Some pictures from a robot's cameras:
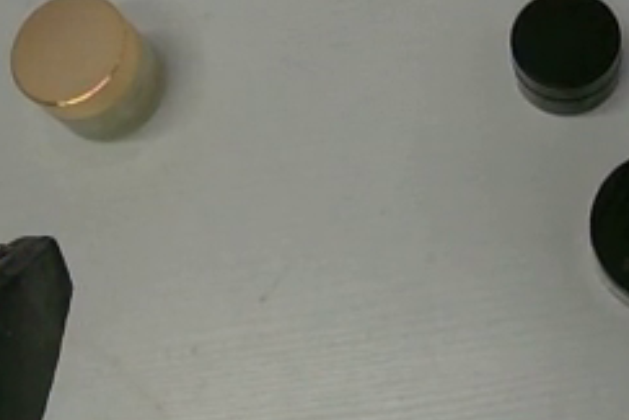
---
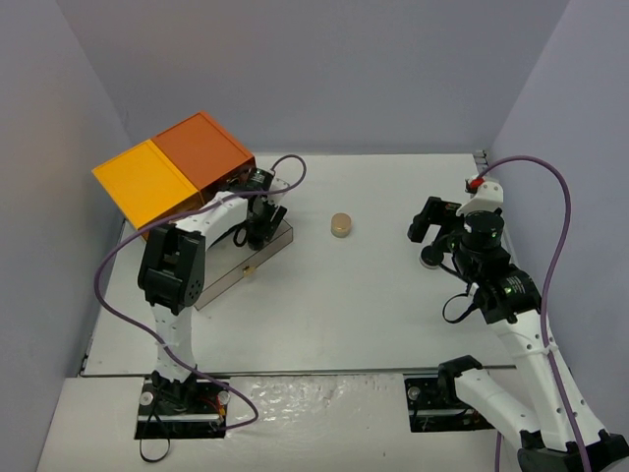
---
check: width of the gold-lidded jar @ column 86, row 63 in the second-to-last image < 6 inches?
Yes

